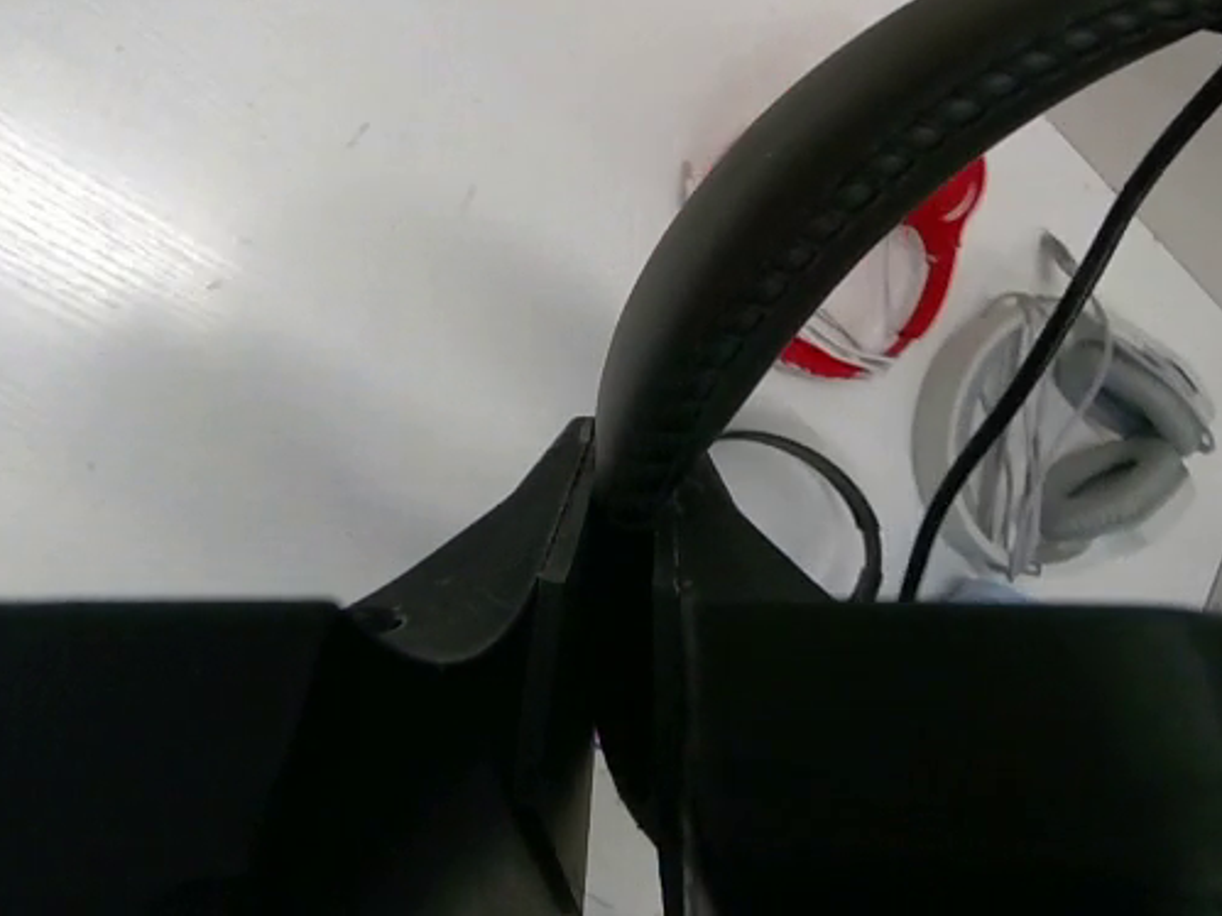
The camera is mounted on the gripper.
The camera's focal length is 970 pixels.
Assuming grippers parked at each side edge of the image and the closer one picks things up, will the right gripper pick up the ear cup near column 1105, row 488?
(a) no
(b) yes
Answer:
b
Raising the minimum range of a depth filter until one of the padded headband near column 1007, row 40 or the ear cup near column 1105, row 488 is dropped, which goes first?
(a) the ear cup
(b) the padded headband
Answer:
b
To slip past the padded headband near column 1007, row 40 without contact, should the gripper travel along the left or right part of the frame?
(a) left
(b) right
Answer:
a
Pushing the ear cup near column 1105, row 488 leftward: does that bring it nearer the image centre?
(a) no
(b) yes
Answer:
b
